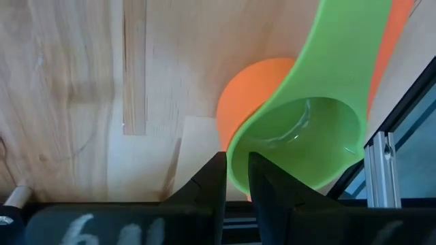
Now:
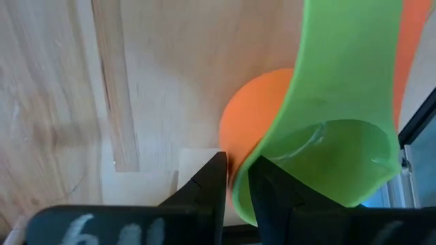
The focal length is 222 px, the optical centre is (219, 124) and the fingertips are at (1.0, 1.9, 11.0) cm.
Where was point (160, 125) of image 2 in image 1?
[169, 90]
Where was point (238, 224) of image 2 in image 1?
[235, 200]
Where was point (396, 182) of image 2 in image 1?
[378, 166]
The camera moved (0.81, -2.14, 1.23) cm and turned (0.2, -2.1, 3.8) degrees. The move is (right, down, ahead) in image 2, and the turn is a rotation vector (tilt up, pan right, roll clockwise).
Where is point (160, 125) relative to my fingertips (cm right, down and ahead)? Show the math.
Same point in image 1: (169, 90)
Lens distortion: small
With the camera's turn undone = (169, 90) rotated by (-0.2, 2.1, -3.8) degrees = (175, 94)
Parallax in y = 94 − 125 = -31 px
Pixels from centre = 94 − 124 = -30 px
Depth = (focal length × move down − pixels from centre × move ahead) ÷ parallax = (222 × (-2.14) − (-30) × 1.23) ÷ (-31) = (-475.08 − (-36.9)) ÷ (-31) = -438.18 ÷ (-31) = 14.1 cm
Right of the camera = (x − centre x) × depth ÷ focal length = (160 − 219) × 14.1 ÷ 222 = -3.7 cm
Down from the camera = (y − centre y) × depth ÷ focal length = (125 − 124) × 14.1 ÷ 222 = 0.1 cm
Offset = (right, down, depth) − fingertips = (-3.7, 0.1, 14.1) − (1.0, 1.9, 11.0) = (-4.7, -1.8, 3.1) cm
Between the fingers? no
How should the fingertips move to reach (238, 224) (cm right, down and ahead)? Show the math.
Same point in image 1: (235, 200)
Lens distortion: small
With the camera's turn undone = (235, 200) rotated by (-0.2, 2.1, -3.8) degrees = (248, 200)
Parallax in y = 200 − 224 = -24 px
Pixels from centre = 200 − 124 = 76 px
Depth = (focal length × move down − pixels from centre × move ahead) ÷ parallax = (222 × (-2.14) − 76 × 1.23) ÷ (-24) = (-475.08 − 93.48) ÷ (-24) = -568.56 ÷ (-24) = 23.7 cm
Right of the camera ≈ 2.0 cm
Down from the camera ≈ 10.9 cm
Offset = (right, down, depth) − fingertips = (2.0, 10.9, 23.7) − (1.0, 1.9, 11.0) = (1.0, 9.0, 12.7) cm
Between the fingers? no
